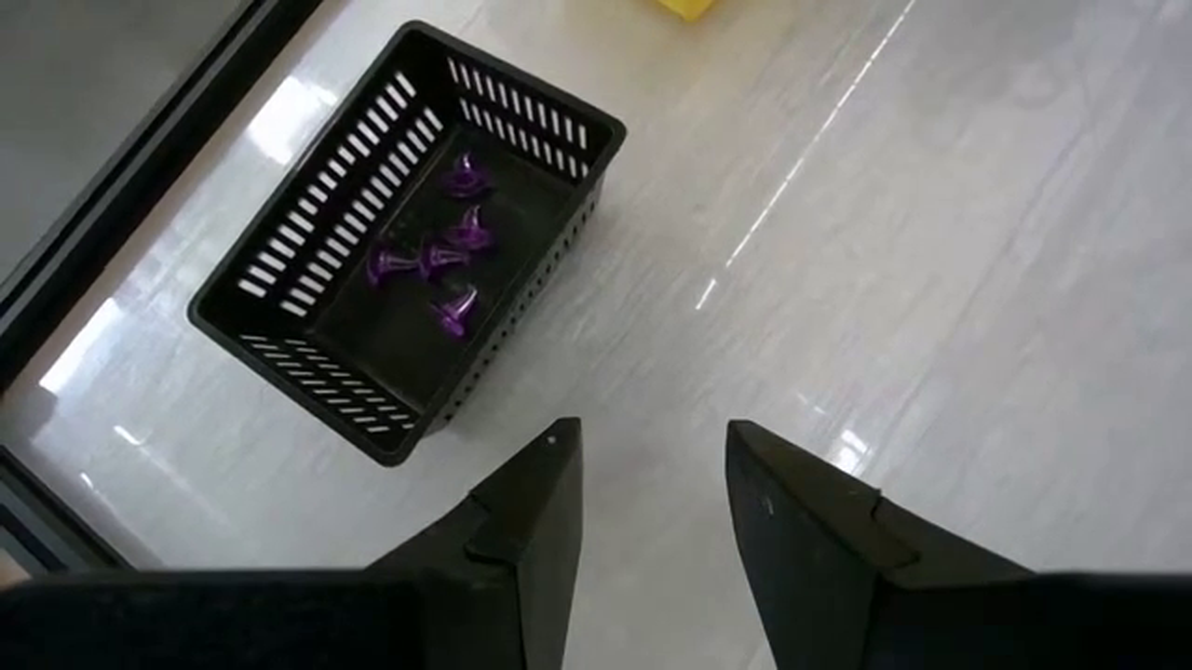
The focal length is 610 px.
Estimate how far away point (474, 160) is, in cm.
29.1
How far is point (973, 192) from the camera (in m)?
0.262
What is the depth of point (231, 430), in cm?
28.1
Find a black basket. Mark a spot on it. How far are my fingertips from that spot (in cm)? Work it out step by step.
Where the fingertips would meet: pixel (657, 446), depth: about 11.0 cm
Black basket: pixel (345, 343), depth: about 27.9 cm
Forward = object depth - fingertip depth = 27.9 - 11.0 = 16.9 cm
Right of the fingertips: about -12.8 cm
Down from the fingertips: about -1.8 cm
Total distance = sqrt(forward^2 + right^2 + down^2) = sqrt(16.9^2 + (-12.8)^2 + (-1.8)^2) = 21.3 cm
